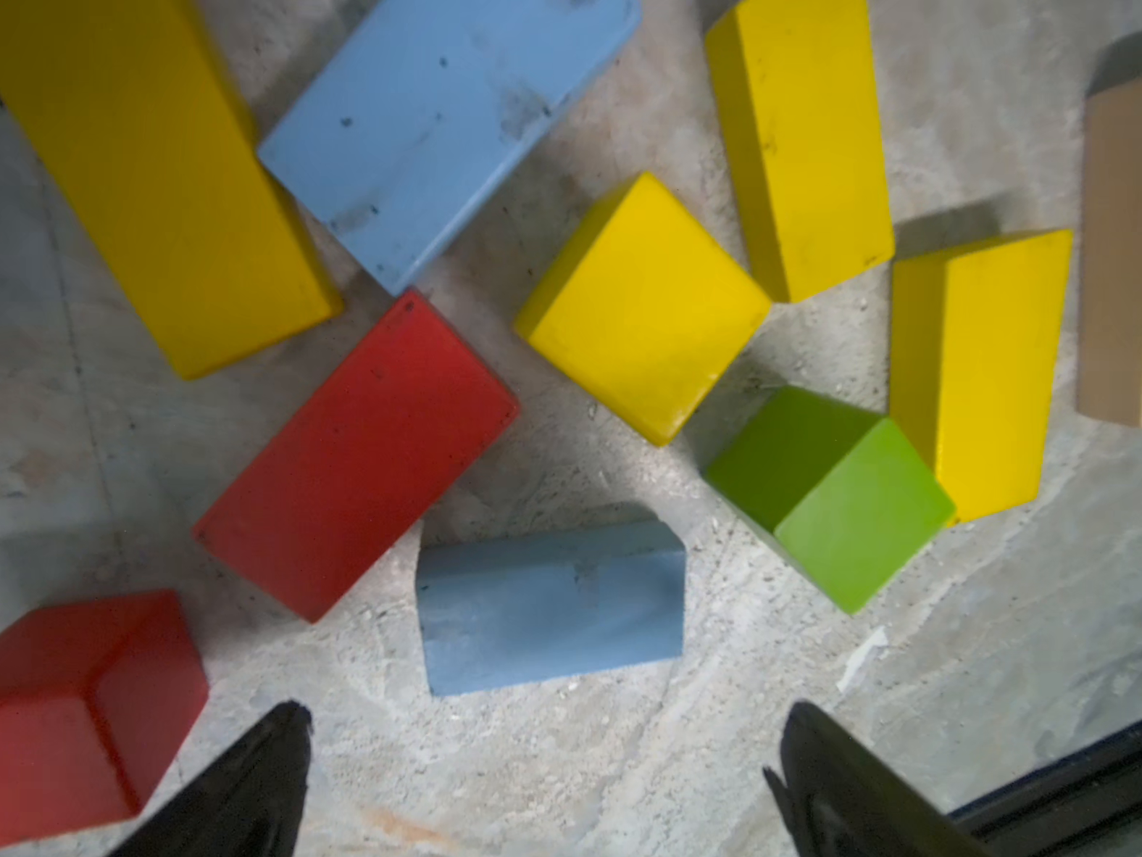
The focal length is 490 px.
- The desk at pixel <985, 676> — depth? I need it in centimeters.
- Approximately 16.0 centimeters
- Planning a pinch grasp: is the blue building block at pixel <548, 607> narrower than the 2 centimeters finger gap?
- No
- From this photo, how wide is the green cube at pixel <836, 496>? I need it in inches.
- Approximately 1.2 inches
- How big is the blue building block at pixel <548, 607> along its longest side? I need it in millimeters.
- Approximately 60 millimeters
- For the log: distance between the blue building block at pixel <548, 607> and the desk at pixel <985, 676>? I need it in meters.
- Approximately 0.158 meters
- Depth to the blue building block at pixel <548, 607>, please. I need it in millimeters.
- Approximately 110 millimeters
